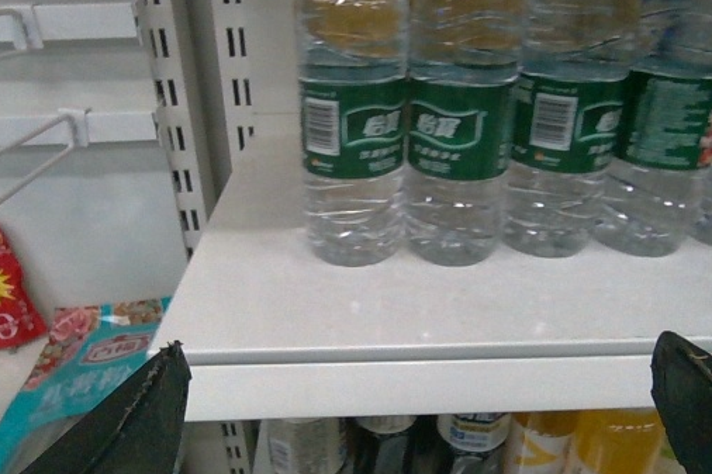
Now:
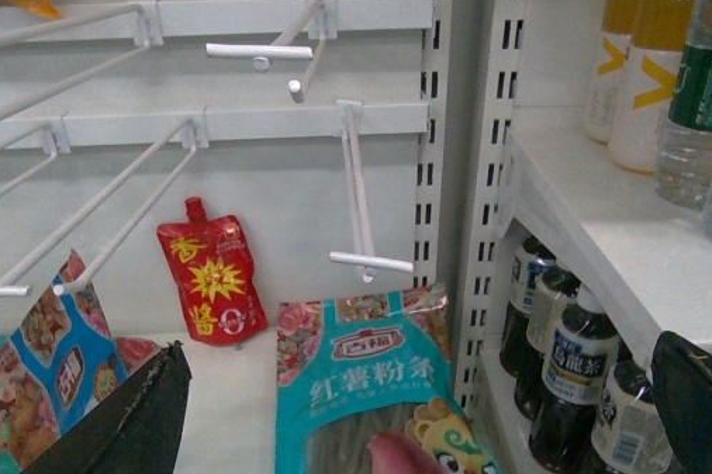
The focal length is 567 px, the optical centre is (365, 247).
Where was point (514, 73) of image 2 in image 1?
[246, 81]
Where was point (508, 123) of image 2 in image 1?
[251, 129]
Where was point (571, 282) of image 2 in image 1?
hidden
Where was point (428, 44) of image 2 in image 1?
[158, 52]
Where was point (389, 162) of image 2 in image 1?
[141, 169]
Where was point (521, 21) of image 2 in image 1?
[242, 29]
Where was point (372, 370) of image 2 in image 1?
[101, 375]
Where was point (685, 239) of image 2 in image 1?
[290, 247]
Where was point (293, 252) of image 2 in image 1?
[64, 258]
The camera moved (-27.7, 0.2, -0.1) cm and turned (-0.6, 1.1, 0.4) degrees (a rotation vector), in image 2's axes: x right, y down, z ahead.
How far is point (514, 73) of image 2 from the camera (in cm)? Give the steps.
Same point in image 1: (246, 81)
Lens distortion: small
Without the rotation = (246, 81) rotated by (0.6, -1.1, -0.4) degrees = (233, 75)
Parallax in x = 233 − 514 = -281 px
Pixels from centre = 233 − 365 = -132 px
Depth = (focal length × move right − pixels from centre × move ahead) ÷ parallax = (567 × (-27.7) − (-132) × (-0.1)) ÷ (-281) = (-15705.9 − 13.2) ÷ (-281) = -15719.1 ÷ (-281) = 55.9 cm
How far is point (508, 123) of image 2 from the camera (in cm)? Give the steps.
Same point in image 1: (251, 129)
Lens distortion: small
Without the rotation = (251, 129) rotated by (0.6, -1.1, -0.4) degrees = (239, 123)
Parallax in x = 239 − 508 = -269 px
Pixels from centre = 239 − 365 = -126 px
Depth = (focal length × move right − pixels from centre × move ahead) ÷ parallax = (567 × (-27.7) − (-126) × (-0.1)) ÷ (-269) = (-15705.9 − 12.6) ÷ (-269) = -15718.5 ÷ (-269) = 58.4 cm
